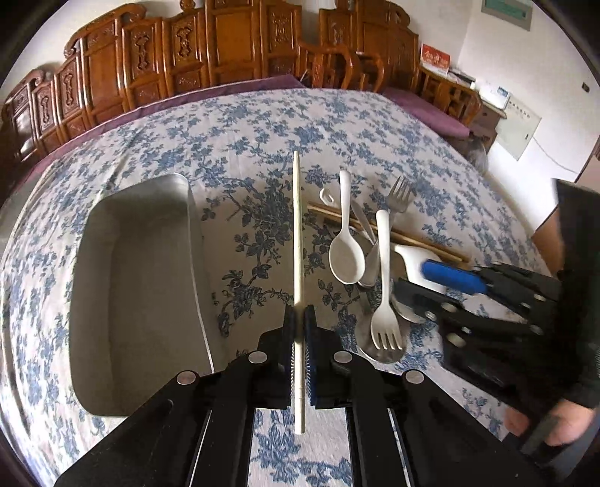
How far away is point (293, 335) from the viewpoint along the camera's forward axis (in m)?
0.10

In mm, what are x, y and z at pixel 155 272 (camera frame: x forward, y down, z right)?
(192, 17, -140)

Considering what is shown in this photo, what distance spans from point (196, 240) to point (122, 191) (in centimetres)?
11.2

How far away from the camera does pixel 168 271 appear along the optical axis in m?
0.19

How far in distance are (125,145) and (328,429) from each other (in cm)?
54.8

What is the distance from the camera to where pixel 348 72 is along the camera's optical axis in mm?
566

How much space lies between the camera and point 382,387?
62 millimetres

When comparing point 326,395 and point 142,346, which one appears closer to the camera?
point 326,395

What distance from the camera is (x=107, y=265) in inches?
7.19

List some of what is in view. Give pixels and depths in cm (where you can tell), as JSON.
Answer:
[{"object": "metal tray", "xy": [131, 284], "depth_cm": 18.2}, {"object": "purple cushion", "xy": [431, 112], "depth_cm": 83.1}, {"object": "blue-flowered tablecloth", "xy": [244, 124], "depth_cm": 36.6}, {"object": "cream chopstick", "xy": [297, 232]}]

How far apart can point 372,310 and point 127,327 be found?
8.81 inches

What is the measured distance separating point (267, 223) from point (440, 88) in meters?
1.46

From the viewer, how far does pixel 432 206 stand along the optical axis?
280 mm

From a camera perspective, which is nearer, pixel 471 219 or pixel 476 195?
pixel 471 219

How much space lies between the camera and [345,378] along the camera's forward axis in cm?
7.3

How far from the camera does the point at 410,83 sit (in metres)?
1.08

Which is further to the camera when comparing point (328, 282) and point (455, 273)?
point (328, 282)

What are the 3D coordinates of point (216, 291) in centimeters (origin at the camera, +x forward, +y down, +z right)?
(19.1, 3.2, -7.3)
